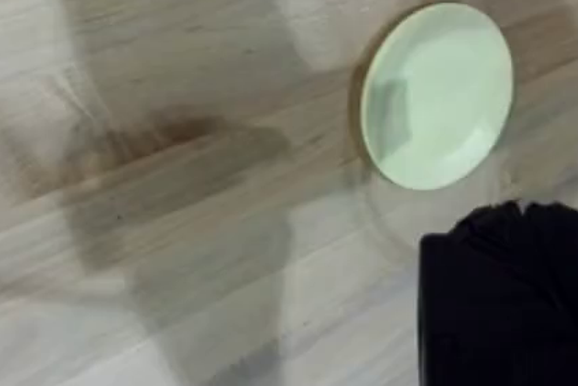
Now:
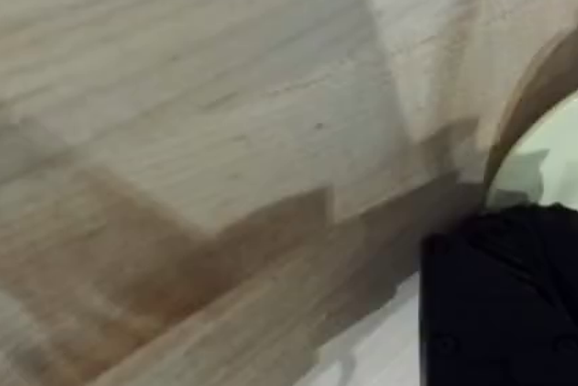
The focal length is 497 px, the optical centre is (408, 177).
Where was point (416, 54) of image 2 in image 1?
[306, 20]
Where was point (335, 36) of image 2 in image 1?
[252, 5]
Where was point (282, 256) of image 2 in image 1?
[235, 124]
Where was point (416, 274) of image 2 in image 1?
[339, 173]
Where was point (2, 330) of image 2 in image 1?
[100, 116]
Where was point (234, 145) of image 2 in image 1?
[202, 52]
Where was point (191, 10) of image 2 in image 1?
out of view
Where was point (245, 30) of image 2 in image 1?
out of view
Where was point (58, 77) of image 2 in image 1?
[127, 8]
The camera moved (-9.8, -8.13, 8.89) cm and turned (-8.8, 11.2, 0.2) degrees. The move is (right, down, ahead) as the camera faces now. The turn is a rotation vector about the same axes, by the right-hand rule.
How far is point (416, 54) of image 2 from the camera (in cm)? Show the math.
Match in image 1: (306, 20)
Lens distortion: small
Without the rotation = (306, 20) rotated by (8.8, -11.2, -0.2) degrees = (187, -82)
Parallax in x = 187 - 416 = -229 px
Pixels from centre = 187 - 408 = -221 px
Depth = (focal length × move right - pixels from centre × move ahead) / parallax = (497 × (-9.8) - (-221) × 8.89) / (-229) = (-4870.6 - (-1964.69)) / (-229) = -2905.91 / (-229) = 12.7 cm
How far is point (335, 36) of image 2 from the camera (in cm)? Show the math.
Match in image 1: (252, 5)
Lens distortion: small
Without the rotation = (252, 5) rotated by (8.8, -11.2, -0.2) degrees = (119, -106)
Parallax in x = 119 - 335 = -216 px
Pixels from centre = 119 - 408 = -289 px
Depth = (focal length × move right - pixels from centre × move ahead) / parallax = (497 × (-9.8) - (-289) × 8.89) / (-216) = (-4870.6 - (-2569.21)) / (-216) = -2301.39 / (-216) = 10.7 cm
